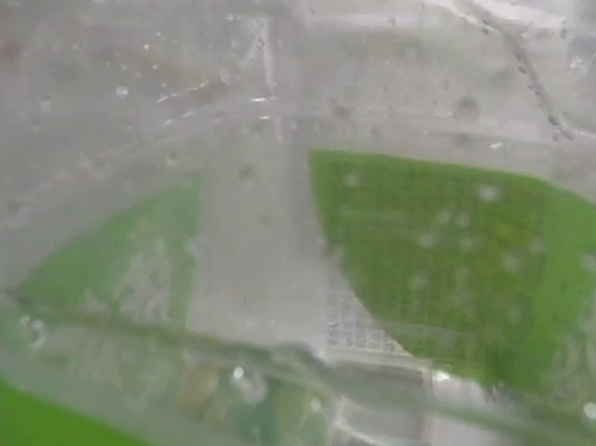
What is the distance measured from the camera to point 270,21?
165mm

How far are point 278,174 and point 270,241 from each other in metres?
0.017

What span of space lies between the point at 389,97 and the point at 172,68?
0.058 metres

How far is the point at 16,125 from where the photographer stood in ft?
0.531

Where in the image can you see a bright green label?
(444, 271)

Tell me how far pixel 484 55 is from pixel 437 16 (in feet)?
0.055

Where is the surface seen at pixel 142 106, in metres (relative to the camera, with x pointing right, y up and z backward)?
(-0.040, 0.030, -0.164)

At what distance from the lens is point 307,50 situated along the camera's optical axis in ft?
0.542

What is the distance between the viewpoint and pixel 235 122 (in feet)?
0.536

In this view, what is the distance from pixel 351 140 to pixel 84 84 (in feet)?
0.233

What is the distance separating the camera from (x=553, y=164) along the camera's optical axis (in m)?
0.172

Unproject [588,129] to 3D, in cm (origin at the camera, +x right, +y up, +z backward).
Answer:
(8.2, 2.6, -17.3)

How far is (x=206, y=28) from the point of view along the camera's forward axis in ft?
0.537

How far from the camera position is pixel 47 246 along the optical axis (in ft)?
0.527

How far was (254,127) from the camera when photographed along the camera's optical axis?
0.535 ft
